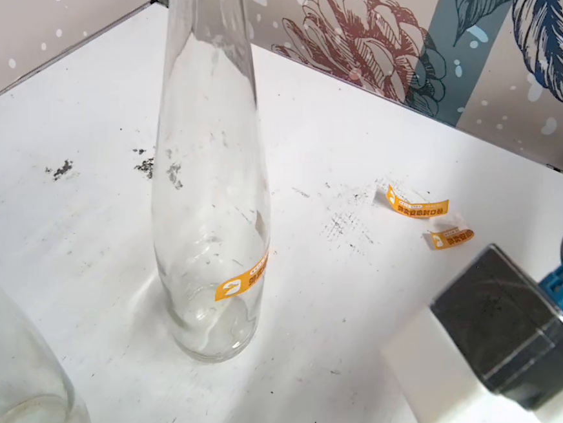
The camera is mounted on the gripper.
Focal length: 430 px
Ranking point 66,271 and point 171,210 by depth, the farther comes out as point 66,271.
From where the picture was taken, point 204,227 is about 9.4 inches away.
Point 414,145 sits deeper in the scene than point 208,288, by 11.4 inches.
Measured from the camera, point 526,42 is 21.4 inches away.
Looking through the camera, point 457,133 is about 22.9 inches away.
